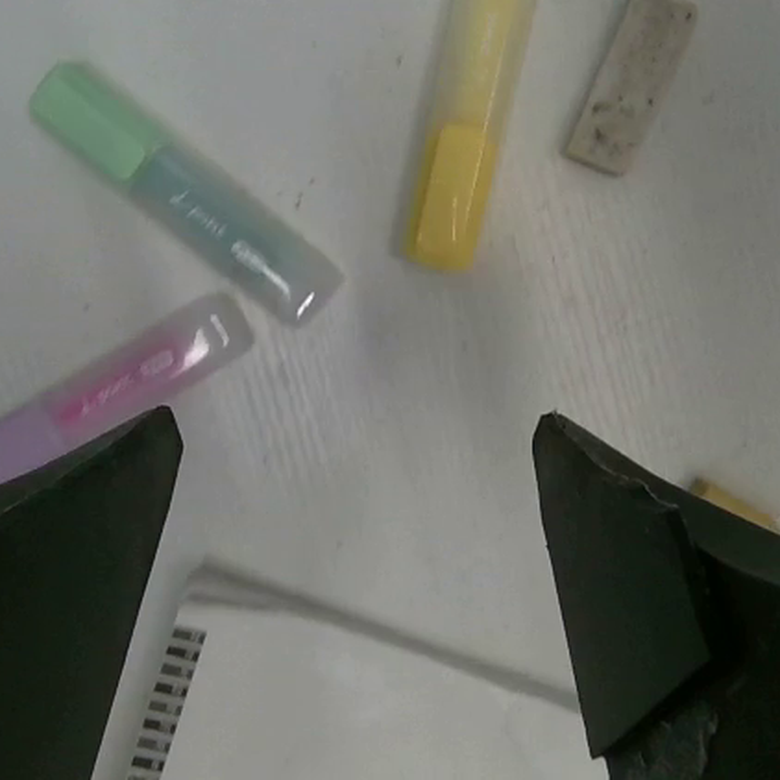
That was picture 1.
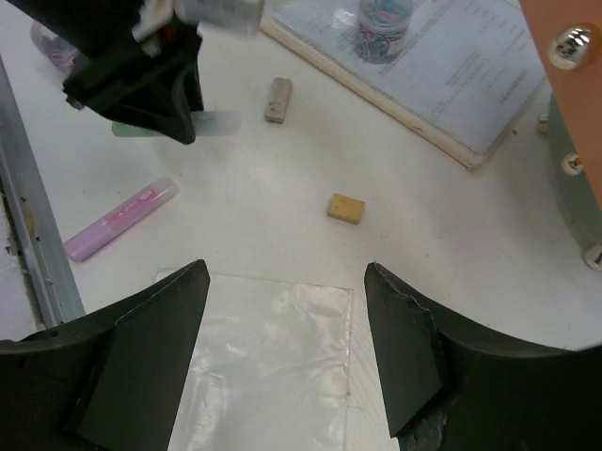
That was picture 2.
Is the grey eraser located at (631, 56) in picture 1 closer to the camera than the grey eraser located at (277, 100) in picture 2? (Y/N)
Y
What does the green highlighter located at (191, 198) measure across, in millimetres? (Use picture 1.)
26 mm
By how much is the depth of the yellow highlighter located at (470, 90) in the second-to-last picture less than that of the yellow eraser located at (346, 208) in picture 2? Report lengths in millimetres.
143 mm
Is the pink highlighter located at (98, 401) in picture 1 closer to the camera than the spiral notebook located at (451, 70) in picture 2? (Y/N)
Y
